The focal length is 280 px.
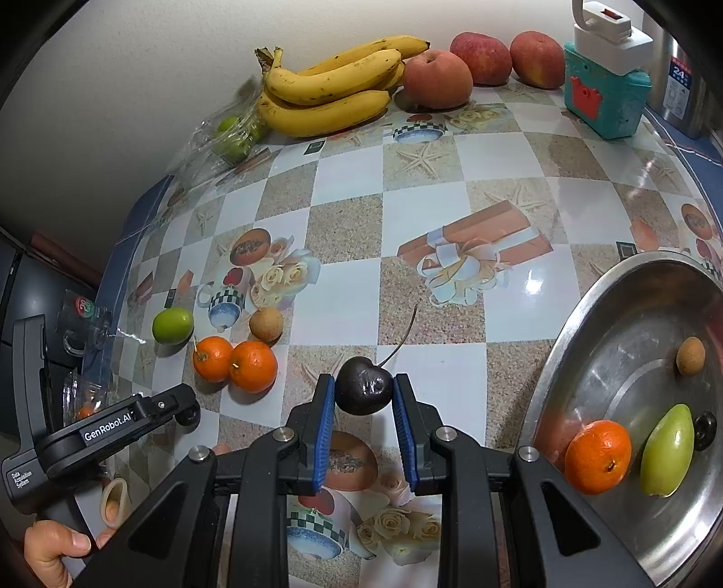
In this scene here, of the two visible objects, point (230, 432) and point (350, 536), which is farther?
point (230, 432)

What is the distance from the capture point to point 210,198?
0.315 meters

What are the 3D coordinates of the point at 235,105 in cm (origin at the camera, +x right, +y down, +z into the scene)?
(-20.9, -34.6, 33.6)

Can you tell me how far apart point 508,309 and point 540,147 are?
6.14 inches

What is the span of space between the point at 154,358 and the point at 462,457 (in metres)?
0.338

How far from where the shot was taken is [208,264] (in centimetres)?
26.7

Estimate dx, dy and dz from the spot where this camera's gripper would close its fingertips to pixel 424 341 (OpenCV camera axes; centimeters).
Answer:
(3.7, -1.8, 3.3)

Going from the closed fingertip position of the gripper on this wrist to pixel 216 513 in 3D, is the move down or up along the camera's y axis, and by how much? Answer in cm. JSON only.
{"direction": "down", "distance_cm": 1.6}

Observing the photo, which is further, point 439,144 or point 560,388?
point 439,144

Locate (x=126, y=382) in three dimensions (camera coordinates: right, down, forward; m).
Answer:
(-0.329, 0.100, 0.278)

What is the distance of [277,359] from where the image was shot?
0.196 metres

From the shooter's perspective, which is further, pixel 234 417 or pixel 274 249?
pixel 274 249

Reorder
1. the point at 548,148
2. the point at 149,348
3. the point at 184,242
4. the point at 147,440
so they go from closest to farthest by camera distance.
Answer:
the point at 548,148 → the point at 147,440 → the point at 149,348 → the point at 184,242

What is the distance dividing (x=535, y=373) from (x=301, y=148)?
12.34 inches

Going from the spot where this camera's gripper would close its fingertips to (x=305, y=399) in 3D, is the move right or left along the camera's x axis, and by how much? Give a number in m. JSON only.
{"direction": "left", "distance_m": 0.038}

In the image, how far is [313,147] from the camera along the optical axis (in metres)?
0.267

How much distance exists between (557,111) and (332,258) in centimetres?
28.5

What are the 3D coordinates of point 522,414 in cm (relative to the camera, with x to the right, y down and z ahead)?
(9.0, 5.8, 12.8)

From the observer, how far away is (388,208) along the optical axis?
0.202 meters

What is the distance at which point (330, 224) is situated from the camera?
0.715ft

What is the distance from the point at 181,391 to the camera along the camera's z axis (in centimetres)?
18.7

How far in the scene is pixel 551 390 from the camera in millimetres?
101

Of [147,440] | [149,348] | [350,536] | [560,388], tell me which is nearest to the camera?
[560,388]

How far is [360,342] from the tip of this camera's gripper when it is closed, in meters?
0.051

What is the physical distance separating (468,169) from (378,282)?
118 mm

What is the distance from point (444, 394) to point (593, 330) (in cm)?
9.4

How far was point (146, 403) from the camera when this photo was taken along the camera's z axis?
5.27 inches
